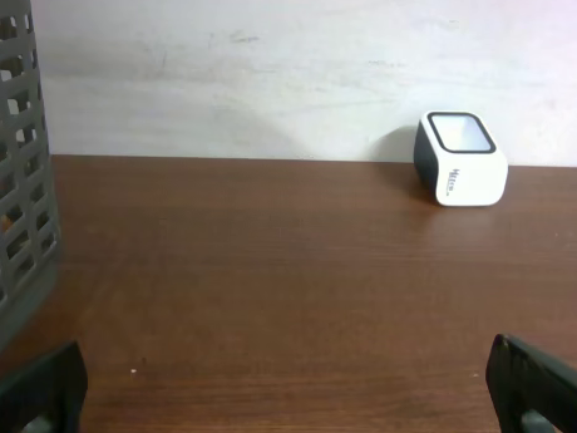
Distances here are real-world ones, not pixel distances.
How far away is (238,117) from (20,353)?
404 mm

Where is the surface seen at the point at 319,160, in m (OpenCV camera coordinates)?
(0.047, -0.087, 0.625)

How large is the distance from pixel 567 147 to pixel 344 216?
404 mm

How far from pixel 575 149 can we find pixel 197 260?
1.951ft

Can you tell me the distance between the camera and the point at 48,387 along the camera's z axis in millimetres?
82

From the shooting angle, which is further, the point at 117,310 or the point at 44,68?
the point at 44,68

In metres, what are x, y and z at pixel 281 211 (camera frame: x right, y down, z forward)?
(-0.008, -0.006, 0.485)

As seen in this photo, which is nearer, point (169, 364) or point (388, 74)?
point (169, 364)

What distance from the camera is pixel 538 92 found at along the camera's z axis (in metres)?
0.576

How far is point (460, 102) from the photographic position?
0.583 meters

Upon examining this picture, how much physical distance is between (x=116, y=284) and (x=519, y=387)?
1.143ft

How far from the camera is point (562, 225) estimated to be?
47.7 centimetres

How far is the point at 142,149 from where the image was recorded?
0.620 m

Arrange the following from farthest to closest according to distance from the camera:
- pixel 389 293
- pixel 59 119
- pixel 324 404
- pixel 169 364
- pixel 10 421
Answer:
1. pixel 59 119
2. pixel 389 293
3. pixel 169 364
4. pixel 324 404
5. pixel 10 421

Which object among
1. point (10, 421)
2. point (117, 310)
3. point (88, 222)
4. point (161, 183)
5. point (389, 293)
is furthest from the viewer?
point (161, 183)

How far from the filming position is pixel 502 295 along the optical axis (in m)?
0.367

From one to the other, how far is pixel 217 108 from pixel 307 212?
0.222 metres

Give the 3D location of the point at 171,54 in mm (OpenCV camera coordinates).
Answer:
(-158, -218, 547)

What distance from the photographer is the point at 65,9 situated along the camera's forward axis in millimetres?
517

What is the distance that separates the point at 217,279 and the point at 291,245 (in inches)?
3.51

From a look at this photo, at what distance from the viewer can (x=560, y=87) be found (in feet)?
1.874

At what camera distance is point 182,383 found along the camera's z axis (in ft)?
0.919
